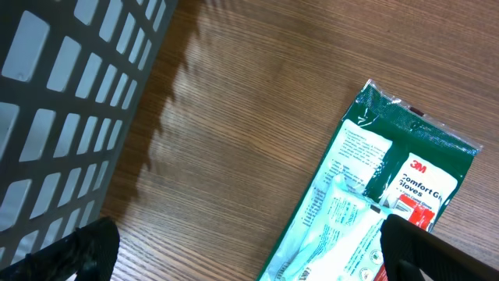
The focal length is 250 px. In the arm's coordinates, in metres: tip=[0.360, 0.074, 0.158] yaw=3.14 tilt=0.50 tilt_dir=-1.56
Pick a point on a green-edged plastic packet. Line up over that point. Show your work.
Green-edged plastic packet: pixel (398, 158)
Where the gripper would land: (249, 180)
Gap right in the image ≈ 0.149 m
Gap up in the image ≈ 0.023 m
Image right, in the arm's axes = (cos(yaw), sin(yaw)) = (cos(3.14), sin(3.14)) = (-1.000, 0.002)
Image up, in the arm's axes = (-sin(yaw), cos(yaw)) = (-0.002, -1.000)
Move = gap right * image right + gap up * image up = 0.149 * (-1.000, 0.002) + 0.023 * (-0.002, -1.000) = (-0.149, -0.023) m
Target = tip + move = (0.360, 0.074) + (-0.149, -0.023) = (0.211, 0.051) m
Distance to move = sqrt((-0.149)^2 + (-0.023)^2) = 0.151 m
Lined up before moving (within 0.02 m)? 0.151 >= 0.02, so no
